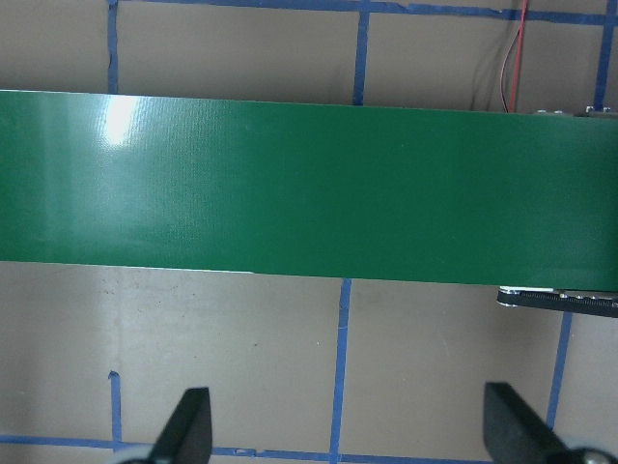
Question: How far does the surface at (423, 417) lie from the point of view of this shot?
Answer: 49.8 centimeters

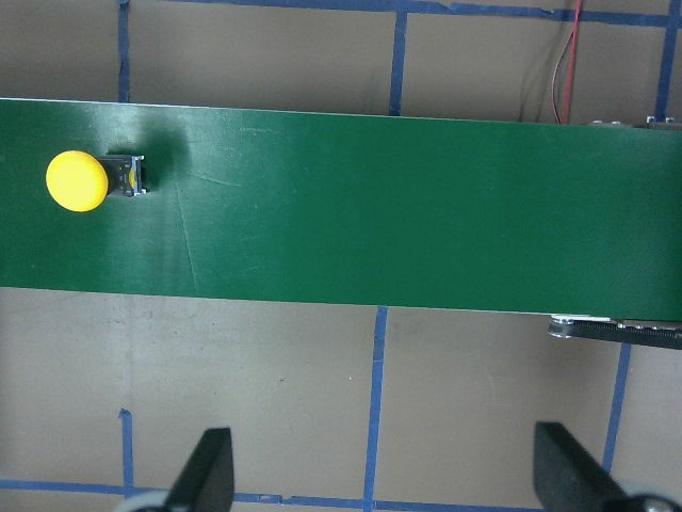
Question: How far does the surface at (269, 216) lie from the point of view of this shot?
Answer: 38.5 centimeters

